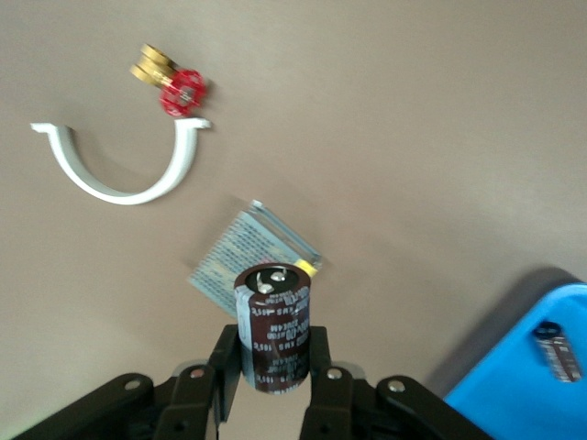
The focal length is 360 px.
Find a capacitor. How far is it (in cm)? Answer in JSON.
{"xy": [272, 326], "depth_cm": 13.2}
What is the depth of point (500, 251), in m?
0.390
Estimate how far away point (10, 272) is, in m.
0.479
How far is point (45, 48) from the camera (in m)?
0.394
